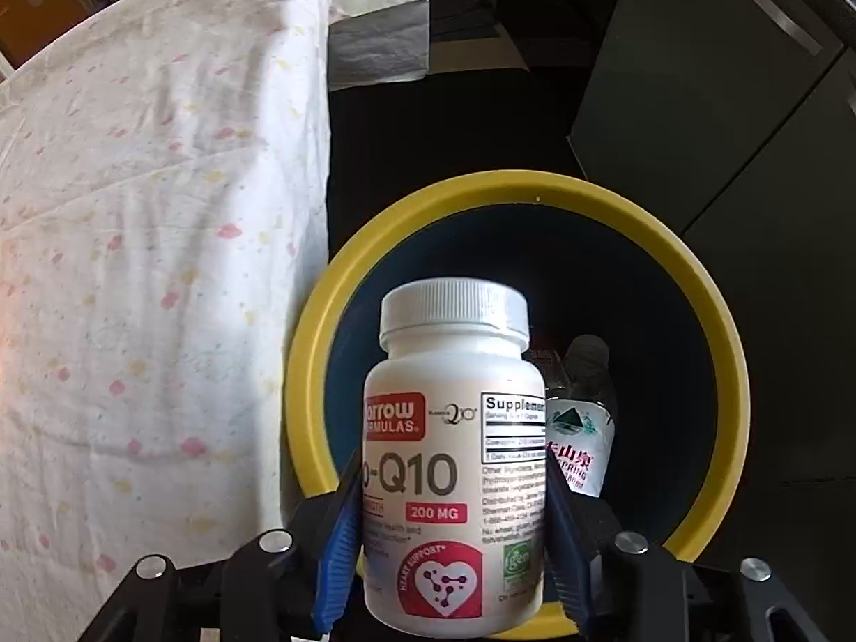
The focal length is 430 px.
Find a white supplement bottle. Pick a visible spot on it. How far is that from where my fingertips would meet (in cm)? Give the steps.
Where the fingertips would meet: pixel (455, 474), depth ≈ 12.9 cm
White supplement bottle: pixel (454, 458), depth ≈ 8.5 cm
Forward = object depth − fingertip depth = 8.5 − 12.9 = -4.4 cm
Right of the fingertips ≈ 0.0 cm
Down from the fingertips ≈ -1.6 cm
Total distance = √(forward² + right² + down²) = √((-4.4)² + 0.0² + (-1.6)²) = 4.7 cm
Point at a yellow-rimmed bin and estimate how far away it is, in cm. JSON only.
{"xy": [728, 346], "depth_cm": 19.2}
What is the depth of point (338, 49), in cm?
34.5
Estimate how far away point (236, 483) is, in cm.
13.6
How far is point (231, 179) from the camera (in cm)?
15.8
